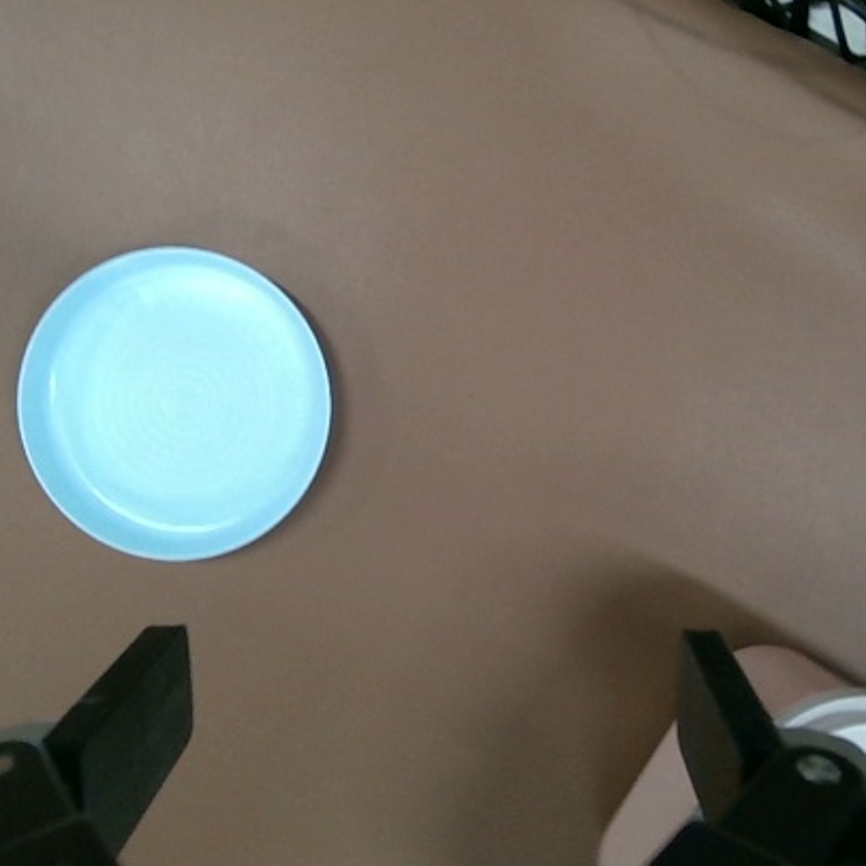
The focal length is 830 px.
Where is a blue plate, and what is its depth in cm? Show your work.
Location: (172, 383)
Endpoints: (18, 404), (330, 404)
Span in the image = 330 − 18 = 312 px
Real span ≈ 18.5 cm
Depth = focal length × real span / span in the image = 830 × 18.5 / 312 = 49.2 cm
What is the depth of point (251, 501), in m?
0.501
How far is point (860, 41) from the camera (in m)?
0.516
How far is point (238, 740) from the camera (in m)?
0.514
